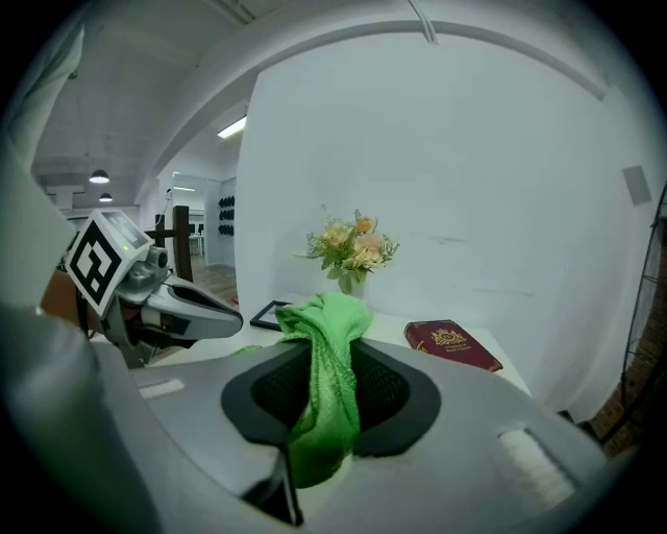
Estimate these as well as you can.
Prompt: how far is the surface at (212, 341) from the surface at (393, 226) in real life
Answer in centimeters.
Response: ~62.4 centimetres.

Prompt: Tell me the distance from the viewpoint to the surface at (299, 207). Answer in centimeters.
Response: ~60.8 centimetres.

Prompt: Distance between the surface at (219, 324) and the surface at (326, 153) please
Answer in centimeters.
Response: ~62.7 centimetres.

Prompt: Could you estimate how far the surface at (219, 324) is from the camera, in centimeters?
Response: ~13.4 centimetres.

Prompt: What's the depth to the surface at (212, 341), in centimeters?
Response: ~32.0 centimetres.

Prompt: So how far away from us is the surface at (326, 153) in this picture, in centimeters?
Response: ~52.8 centimetres.

